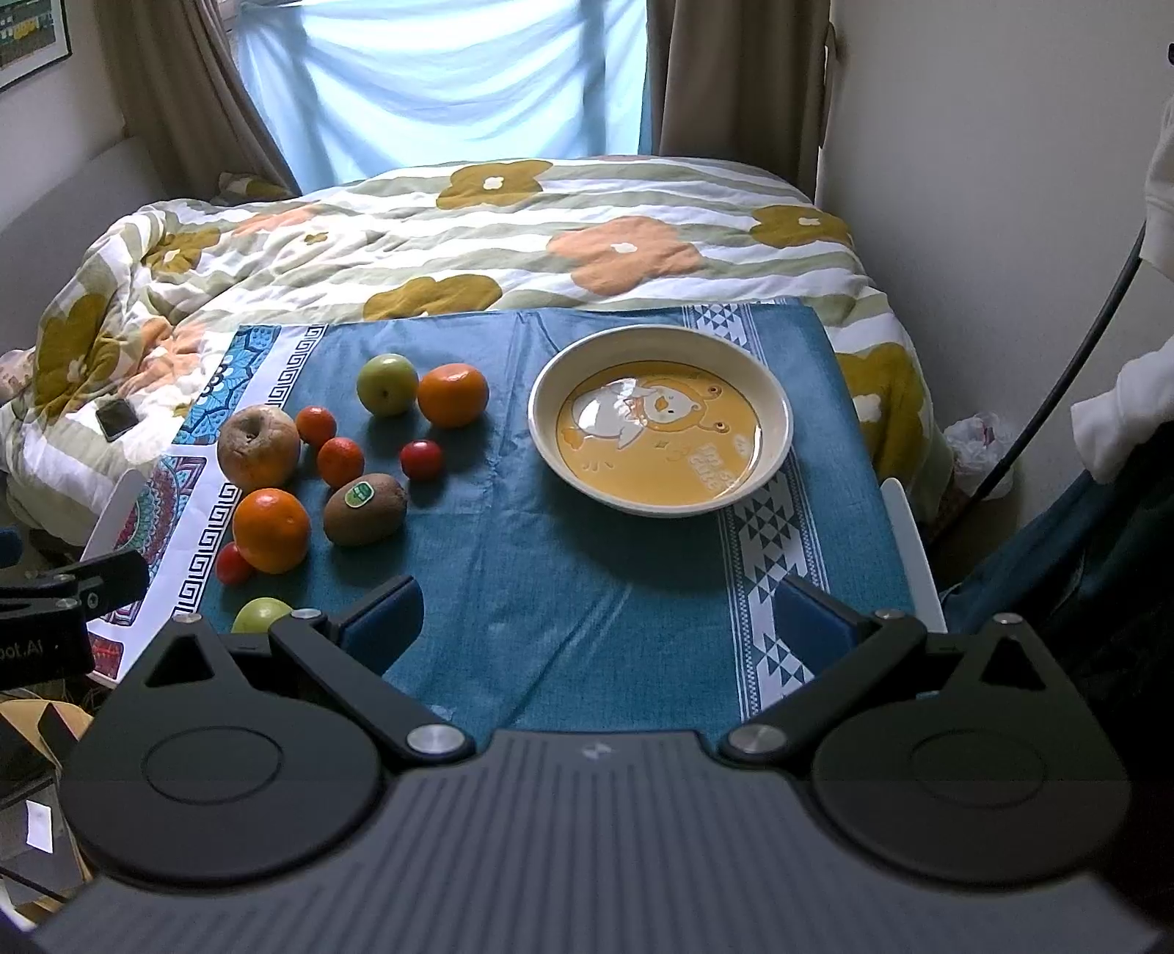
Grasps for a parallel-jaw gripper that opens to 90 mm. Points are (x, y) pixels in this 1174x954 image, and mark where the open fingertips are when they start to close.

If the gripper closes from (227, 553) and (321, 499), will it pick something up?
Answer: Yes

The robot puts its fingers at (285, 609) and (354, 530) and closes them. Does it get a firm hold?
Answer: No

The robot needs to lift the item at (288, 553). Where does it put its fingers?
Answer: [[238, 572], [316, 502]]

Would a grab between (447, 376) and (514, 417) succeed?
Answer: Yes

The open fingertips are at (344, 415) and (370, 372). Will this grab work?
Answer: No

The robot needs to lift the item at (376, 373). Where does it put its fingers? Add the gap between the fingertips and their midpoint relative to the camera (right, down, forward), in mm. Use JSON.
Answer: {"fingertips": [[371, 430], [423, 368]], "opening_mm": 82, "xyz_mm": [-165, -46, 445]}

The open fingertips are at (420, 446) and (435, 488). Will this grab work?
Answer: Yes

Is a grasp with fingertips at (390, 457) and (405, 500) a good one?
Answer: No

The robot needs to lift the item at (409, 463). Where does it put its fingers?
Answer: [[394, 455], [459, 478]]

